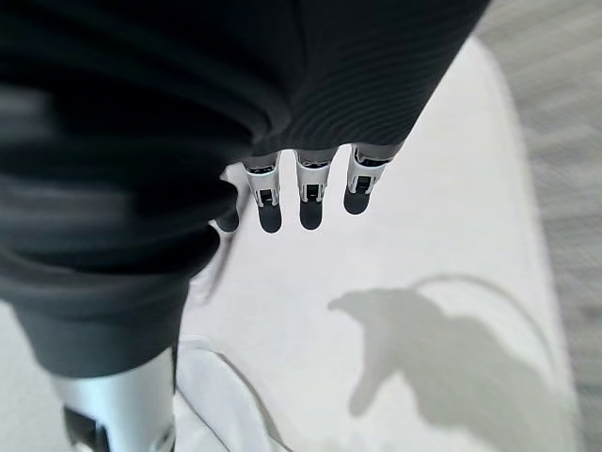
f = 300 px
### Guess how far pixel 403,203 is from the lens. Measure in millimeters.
Approx. 318 millimeters

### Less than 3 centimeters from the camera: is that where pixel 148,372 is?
No

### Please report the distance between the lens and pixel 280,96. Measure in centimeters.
Approx. 6 centimeters

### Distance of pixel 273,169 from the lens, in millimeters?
Approx. 144 millimeters

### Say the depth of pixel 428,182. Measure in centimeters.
Approx. 31 centimeters

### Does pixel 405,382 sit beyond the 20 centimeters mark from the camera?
Yes

